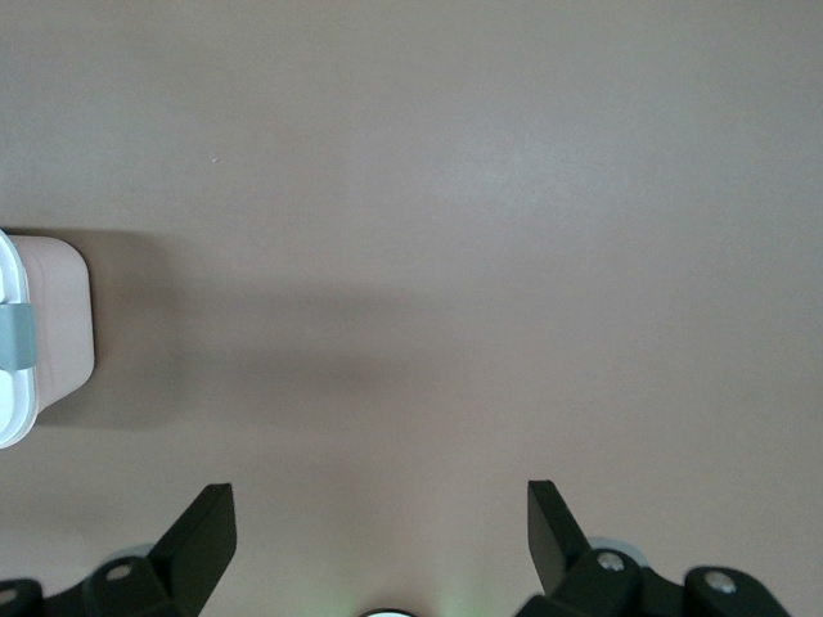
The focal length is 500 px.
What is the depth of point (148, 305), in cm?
62.6
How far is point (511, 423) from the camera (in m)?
0.636
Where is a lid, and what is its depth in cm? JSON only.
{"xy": [18, 347], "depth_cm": 47.9}
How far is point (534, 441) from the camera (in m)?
0.639
